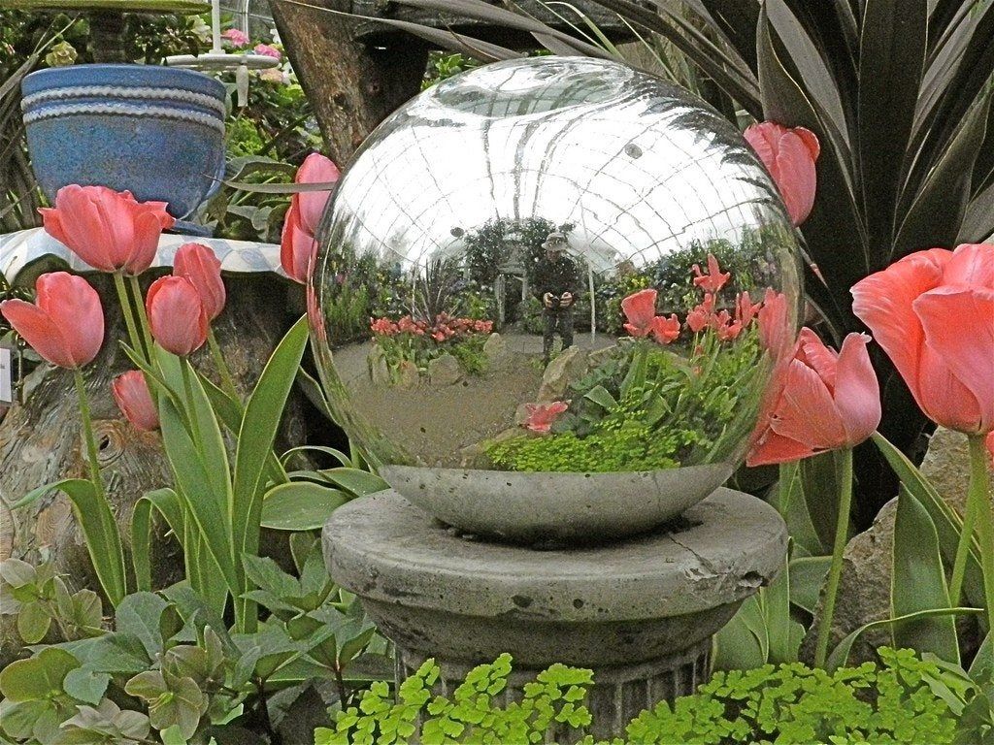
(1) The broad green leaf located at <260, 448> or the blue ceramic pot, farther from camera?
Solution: blue ceramic pot
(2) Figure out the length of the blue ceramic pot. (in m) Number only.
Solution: 0.21
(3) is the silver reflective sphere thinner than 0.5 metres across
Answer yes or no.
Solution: Yes.
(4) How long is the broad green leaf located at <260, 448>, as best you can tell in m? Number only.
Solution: 0.23
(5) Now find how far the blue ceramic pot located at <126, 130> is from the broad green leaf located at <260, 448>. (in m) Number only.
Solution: 0.55
